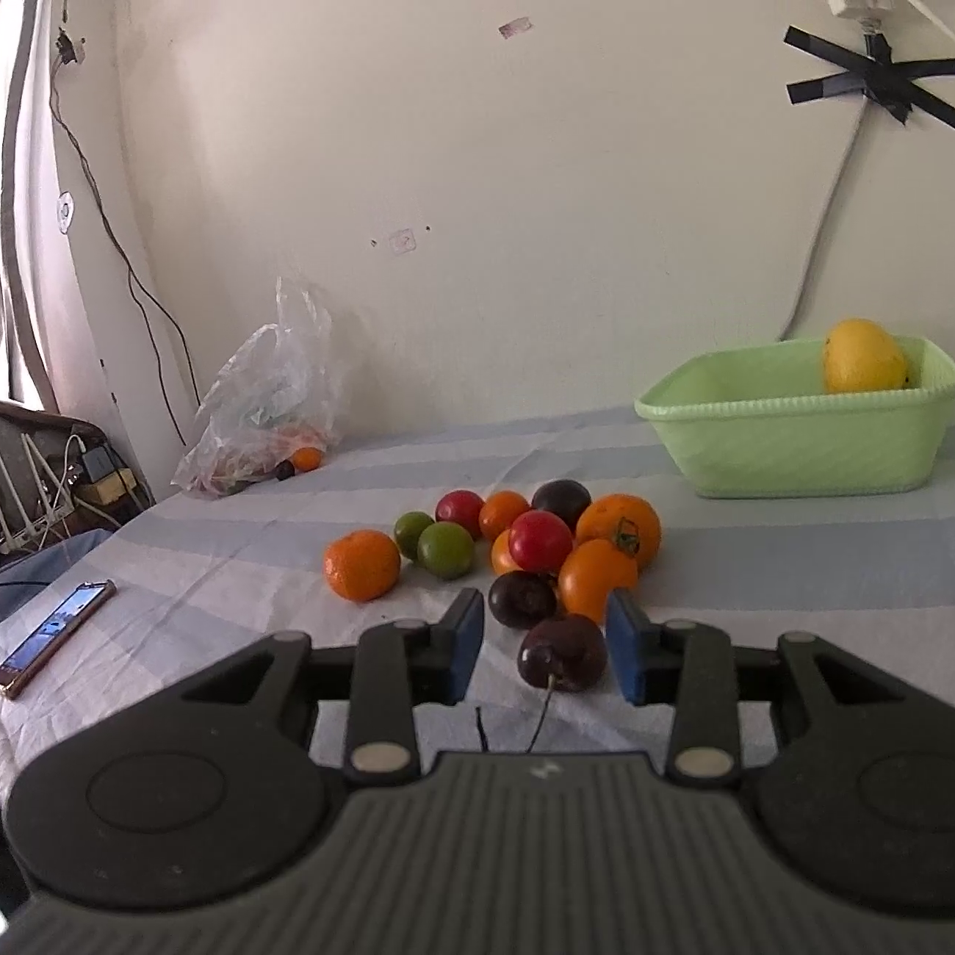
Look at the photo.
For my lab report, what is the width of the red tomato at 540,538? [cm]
2.5
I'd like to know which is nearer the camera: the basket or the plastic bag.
basket
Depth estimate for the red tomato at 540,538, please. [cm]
21.5
